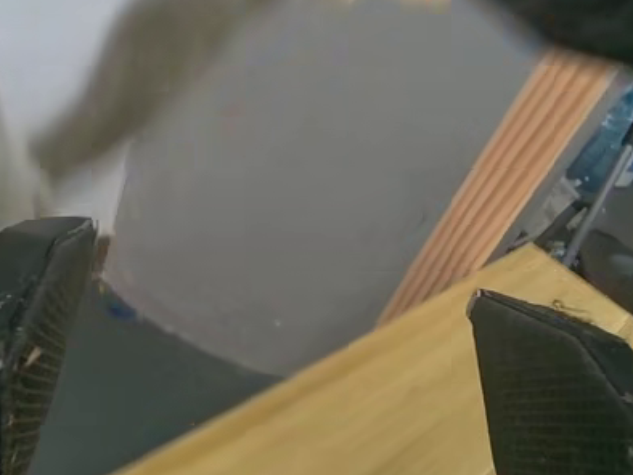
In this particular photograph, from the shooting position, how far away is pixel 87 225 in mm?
96

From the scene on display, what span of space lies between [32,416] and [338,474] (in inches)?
12.03

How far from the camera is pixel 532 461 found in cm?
8.8

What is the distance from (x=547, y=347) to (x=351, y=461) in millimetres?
295

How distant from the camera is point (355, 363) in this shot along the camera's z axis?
427 mm

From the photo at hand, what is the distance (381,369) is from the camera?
0.427 meters

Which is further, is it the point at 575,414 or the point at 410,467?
the point at 410,467

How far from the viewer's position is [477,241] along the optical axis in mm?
580

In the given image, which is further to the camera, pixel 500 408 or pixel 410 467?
pixel 410 467

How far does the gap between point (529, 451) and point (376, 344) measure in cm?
36.1

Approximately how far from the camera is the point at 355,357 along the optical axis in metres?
0.432

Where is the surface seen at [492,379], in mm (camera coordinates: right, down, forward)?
(28, 23, 104)

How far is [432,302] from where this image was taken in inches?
19.82

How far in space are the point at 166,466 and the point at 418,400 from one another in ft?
0.545

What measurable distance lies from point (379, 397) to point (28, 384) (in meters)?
0.357

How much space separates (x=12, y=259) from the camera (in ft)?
0.247

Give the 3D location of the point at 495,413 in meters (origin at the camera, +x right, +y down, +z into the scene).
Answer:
(0.027, 0.027, 0.101)

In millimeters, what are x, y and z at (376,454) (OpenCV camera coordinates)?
(34, 126, 370)

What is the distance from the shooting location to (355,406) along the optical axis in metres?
0.397

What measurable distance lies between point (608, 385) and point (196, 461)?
298 millimetres
